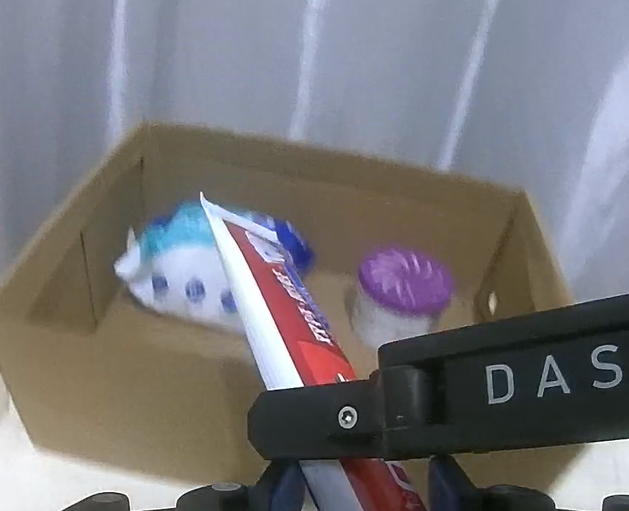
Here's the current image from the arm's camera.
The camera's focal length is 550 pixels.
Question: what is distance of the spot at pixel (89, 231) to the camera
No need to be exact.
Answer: 0.32 metres

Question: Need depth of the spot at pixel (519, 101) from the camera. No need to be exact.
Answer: 0.49 metres

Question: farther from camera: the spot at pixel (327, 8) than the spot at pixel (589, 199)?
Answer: no

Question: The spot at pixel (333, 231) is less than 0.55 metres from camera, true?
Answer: yes

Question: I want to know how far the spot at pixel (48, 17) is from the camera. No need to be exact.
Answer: 0.41 metres

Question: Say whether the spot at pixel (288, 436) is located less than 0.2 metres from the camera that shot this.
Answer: yes

